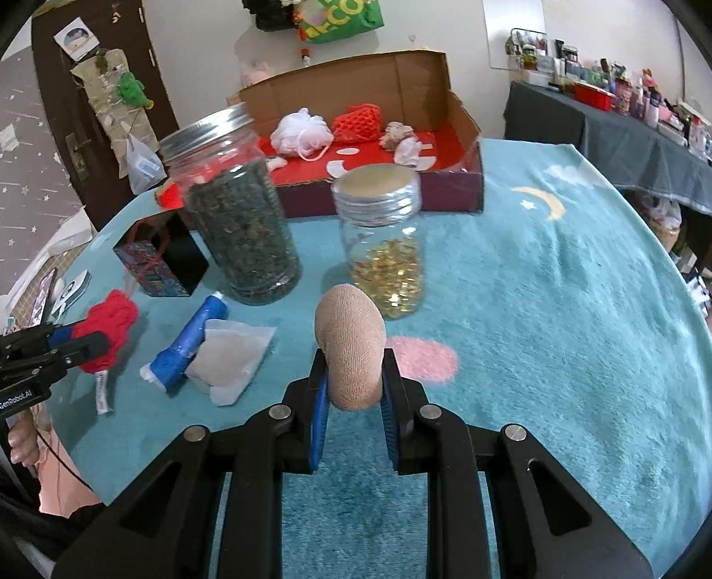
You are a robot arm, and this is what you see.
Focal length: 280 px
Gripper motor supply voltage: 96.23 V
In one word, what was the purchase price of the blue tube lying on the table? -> Unknown
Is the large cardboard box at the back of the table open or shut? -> It is open.
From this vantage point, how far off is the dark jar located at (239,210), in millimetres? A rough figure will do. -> 143 millimeters.
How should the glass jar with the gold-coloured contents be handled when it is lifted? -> Grip it firmly but gently around its body and keep it upright, as glass can break if it is dropped or squeezed too hard.
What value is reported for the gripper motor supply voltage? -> The gripper motor supply voltage is reported as 96.23 V.
